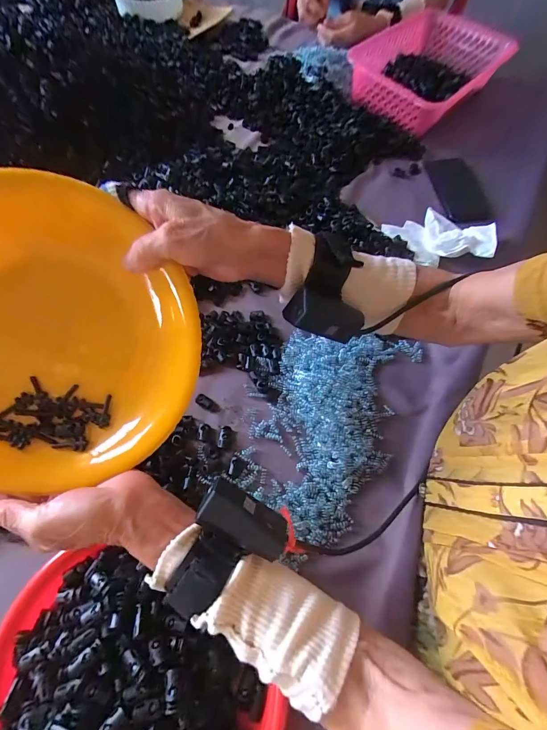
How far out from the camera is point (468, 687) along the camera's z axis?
204mm

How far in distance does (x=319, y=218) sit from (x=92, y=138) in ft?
1.259

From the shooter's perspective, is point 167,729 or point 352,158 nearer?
point 167,729

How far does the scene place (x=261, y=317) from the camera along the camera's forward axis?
463 millimetres

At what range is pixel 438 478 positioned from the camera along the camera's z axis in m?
0.301

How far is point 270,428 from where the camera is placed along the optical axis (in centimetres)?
40.3

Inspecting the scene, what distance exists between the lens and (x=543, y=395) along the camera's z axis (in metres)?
0.225

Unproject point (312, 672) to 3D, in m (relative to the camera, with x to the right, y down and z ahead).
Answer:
(0.026, 0.201, 0.213)

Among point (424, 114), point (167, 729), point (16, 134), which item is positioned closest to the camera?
point (167, 729)

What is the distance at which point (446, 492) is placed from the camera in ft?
0.932

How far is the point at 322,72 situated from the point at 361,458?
732 millimetres

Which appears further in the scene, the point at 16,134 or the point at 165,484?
the point at 16,134

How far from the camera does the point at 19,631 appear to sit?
300 mm

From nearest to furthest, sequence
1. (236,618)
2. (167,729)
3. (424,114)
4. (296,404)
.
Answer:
1. (236,618)
2. (167,729)
3. (296,404)
4. (424,114)

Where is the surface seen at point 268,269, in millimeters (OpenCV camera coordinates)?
(-4, -79, 282)

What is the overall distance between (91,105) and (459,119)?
74.8 centimetres

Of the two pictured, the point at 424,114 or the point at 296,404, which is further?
the point at 424,114

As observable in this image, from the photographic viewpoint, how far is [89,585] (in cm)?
31.4

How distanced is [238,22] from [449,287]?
0.925m

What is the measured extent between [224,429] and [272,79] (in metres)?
0.674

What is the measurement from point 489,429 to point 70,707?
0.400 m

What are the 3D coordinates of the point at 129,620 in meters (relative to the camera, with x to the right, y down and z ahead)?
(-0.128, 0.227, 0.292)

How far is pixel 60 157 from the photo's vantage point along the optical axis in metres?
0.532
